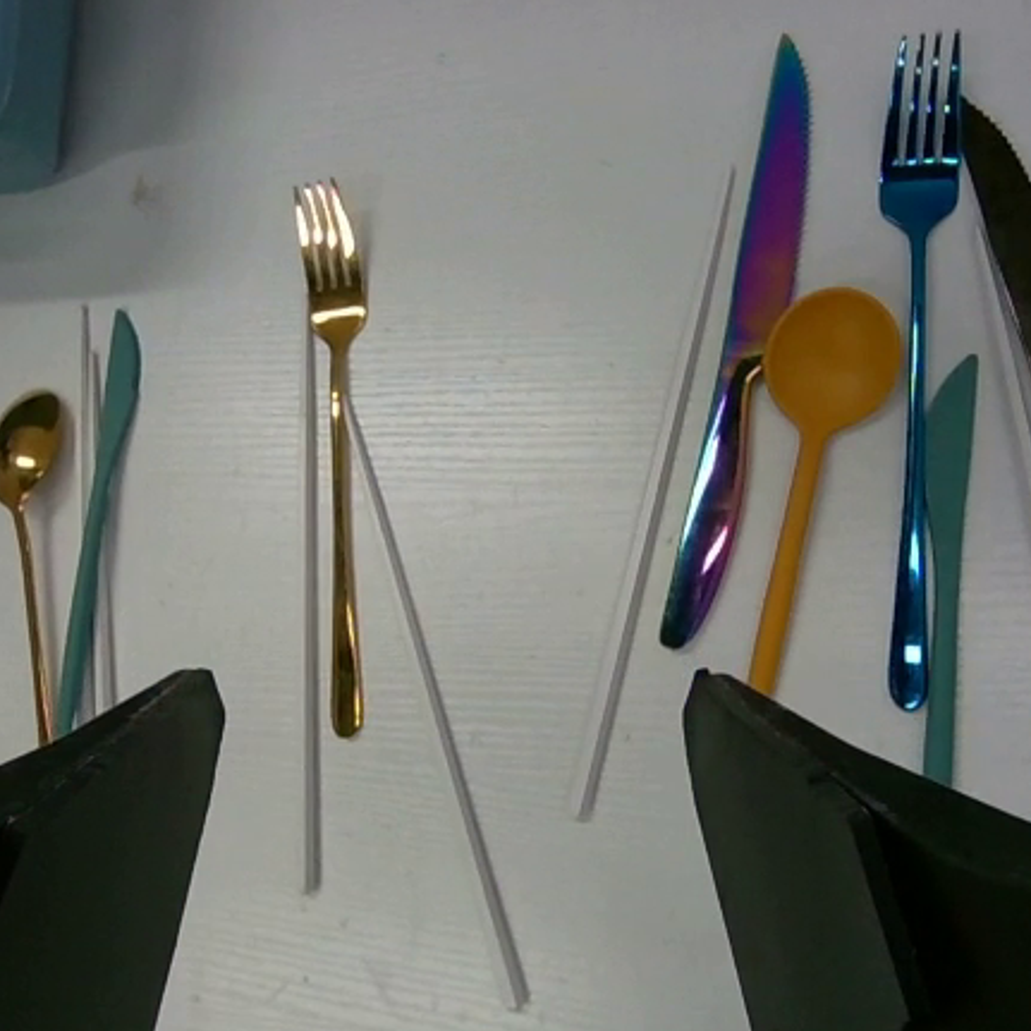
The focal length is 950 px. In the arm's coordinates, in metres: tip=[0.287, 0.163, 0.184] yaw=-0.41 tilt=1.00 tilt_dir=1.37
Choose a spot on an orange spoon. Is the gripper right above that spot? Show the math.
Orange spoon: pixel (814, 422)
Where the gripper would land: (621, 677)
Gap right in the image ≈ 0.065 m
Gap up in the image ≈ 0.082 m
Image right, in the arm's axes = (cos(yaw), sin(yaw)) = (cos(-0.41), sin(-0.41)) = (0.917, -0.399)
Image up, in the arm's axes = (-sin(yaw), cos(yaw)) = (0.399, 0.917)
Move = gap right · image right + gap up · image up = 0.065 · (0.917, -0.399) + 0.082 · (0.399, 0.917) = (0.092, 0.049) m
New position = tip + move = (0.287, 0.163) + (0.092, 0.049) = (0.379, 0.212) m
Length of the move = √(0.092² + 0.049²) = 0.104 m
Lined up (within 0.02 m)? 0.104 ≥ 0.02, so no
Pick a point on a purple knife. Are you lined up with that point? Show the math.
Purple knife: pixel (754, 350)
Where the gripper would land: (621, 677)
Gap right in the image ≈ 0.048 m
Gap up in the image ≈ 0.108 m
Image right, in the arm's axes = (cos(yaw), sin(yaw)) = (cos(-0.41), sin(-0.41)) = (0.917, -0.399)
Image up, in the arm's axes = (-sin(yaw), cos(yaw)) = (0.399, 0.917)
Move = gap right · image right + gap up · image up = 0.048 · (0.917, -0.399) + 0.108 · (0.399, 0.917) = (0.087, 0.080) m
New position = tip + move = (0.287, 0.163) + (0.087, 0.080) = (0.374, 0.243) m
Length of the move = √(0.087² + 0.080²) = 0.118 m
Lined up (within 0.02 m)? 0.118 ≥ 0.02, so no
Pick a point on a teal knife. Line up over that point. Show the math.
Teal knife: pixel (101, 508)
Where the gripper would land: (621, 677)
Gap right in the image ≈ -0.213 m
Gap up in the image ≈ 0.070 m
Image right, in the arm's axes = (cos(yaw), sin(yaw)) = (cos(-0.41), sin(-0.41)) = (0.917, -0.399)
Image up, in the arm's axes = (-sin(yaw), cos(yaw)) = (0.399, 0.917)
Move = gap right · image right + gap up · image up = -0.213 · (0.917, -0.399) + 0.070 · (0.399, 0.917) = (-0.167, 0.149) m
New position = tip + move = (0.287, 0.163) + (-0.167, 0.149) = (0.120, 0.312) m
Length of the move = √((-0.167)² + 0.149²) = 0.224 m
Lined up already (within 0.02 m)? 0.224 ≥ 0.02, so no
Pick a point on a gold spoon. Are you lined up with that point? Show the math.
Gold spoon: pixel (25, 470)
Where the gripper would land: (621, 677)
Gap right in the image ≈ -0.251 m
Gap up in the image ≈ 0.088 m
Image right, in the arm's axes = (cos(yaw), sin(yaw)) = (cos(-0.41), sin(-0.41)) = (0.917, -0.399)
Image up, in the arm's axes = (-sin(yaw), cos(yaw)) = (0.399, 0.917)
Move = gap right · image right + gap up · image up = -0.251 · (0.917, -0.399) + 0.088 · (0.399, 0.917) = (-0.195, 0.181) m
New position = tip + move = (0.287, 0.163) + (-0.195, 0.181) = (0.092, 0.344) m
Length of the move = √((-0.195)² + 0.181²) = 0.266 m
Lined up (within 0.02 m)? 0.266 ≥ 0.02, so no
